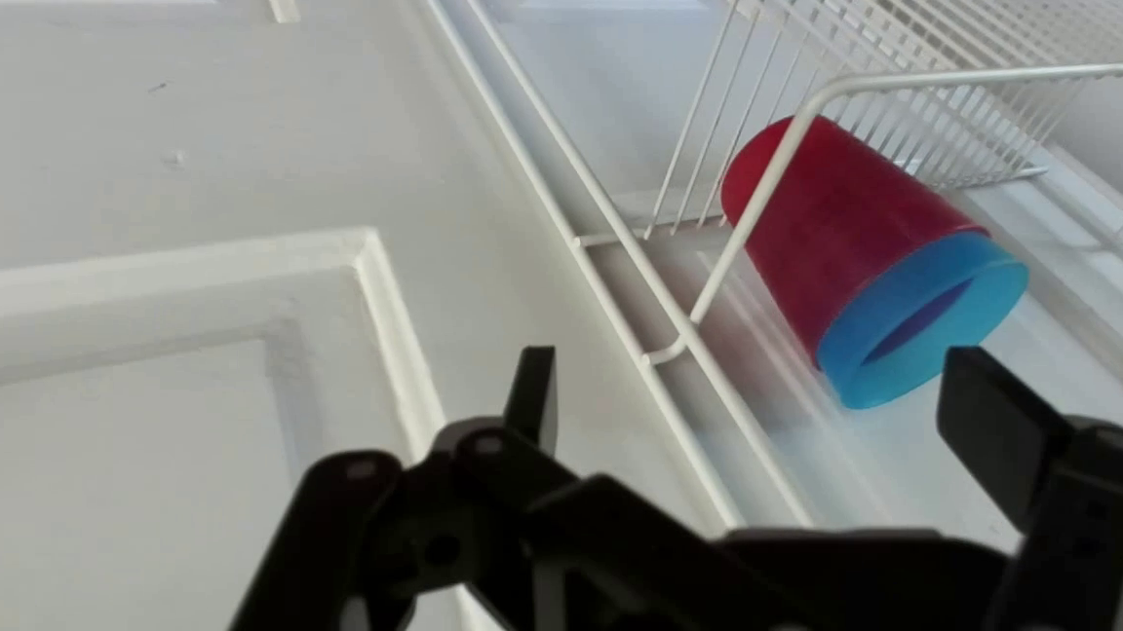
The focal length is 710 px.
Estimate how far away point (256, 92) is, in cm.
32.6
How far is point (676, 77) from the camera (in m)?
0.432
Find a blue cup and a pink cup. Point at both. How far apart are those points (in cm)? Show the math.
Blue cup: pixel (891, 304), depth ≈ 22.3 cm
Pink cup: pixel (836, 206), depth ≈ 24.1 cm
Gap across the image ≈ 3.4 cm
Depth gap = 24.1 − 22.3 = 1.8 cm
Distance = √(gap across the image² + depth gap²) = √(3.4² + 1.8²) = 3.8 cm
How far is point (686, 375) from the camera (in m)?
0.265
